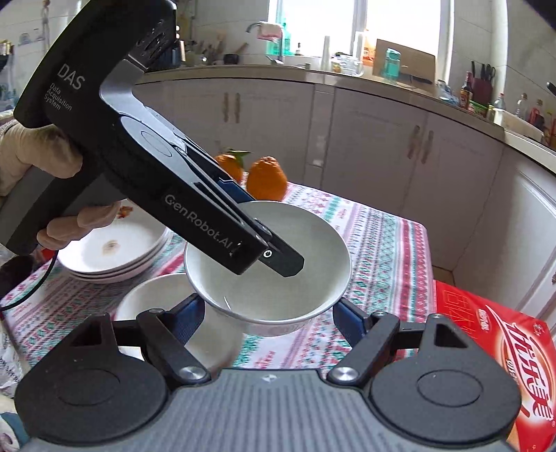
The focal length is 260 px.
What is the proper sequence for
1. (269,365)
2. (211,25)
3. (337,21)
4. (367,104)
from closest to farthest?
1. (269,365)
2. (367,104)
3. (337,21)
4. (211,25)

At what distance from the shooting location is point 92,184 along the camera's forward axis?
0.104 meters

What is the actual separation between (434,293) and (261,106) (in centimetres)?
101.2

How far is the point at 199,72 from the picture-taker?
102.3 cm

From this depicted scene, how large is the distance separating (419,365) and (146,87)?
1618 millimetres

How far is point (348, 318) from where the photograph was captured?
11.8cm

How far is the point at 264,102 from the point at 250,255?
43.15 inches

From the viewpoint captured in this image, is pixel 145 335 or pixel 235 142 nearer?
pixel 145 335

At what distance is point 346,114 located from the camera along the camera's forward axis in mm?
927

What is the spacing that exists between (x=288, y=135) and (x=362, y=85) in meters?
0.398

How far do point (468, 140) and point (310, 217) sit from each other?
1.020 meters

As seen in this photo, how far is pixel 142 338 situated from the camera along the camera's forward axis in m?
0.081

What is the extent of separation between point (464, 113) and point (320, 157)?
658mm

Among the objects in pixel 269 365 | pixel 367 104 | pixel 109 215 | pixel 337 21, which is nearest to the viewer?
pixel 109 215

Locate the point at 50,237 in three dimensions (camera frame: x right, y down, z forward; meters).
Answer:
(-0.136, -0.001, 0.118)

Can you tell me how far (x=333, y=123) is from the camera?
38.11 inches

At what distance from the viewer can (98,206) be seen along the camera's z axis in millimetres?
121

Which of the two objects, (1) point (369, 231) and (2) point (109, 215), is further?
(1) point (369, 231)

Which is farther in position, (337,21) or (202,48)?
(202,48)

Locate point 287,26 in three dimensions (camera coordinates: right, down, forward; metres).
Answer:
(0.118, -1.337, 1.227)

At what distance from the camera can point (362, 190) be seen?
42.28 inches

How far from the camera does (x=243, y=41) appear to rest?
129.2cm

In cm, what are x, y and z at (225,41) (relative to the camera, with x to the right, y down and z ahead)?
(-29.0, -129.8, 132.1)
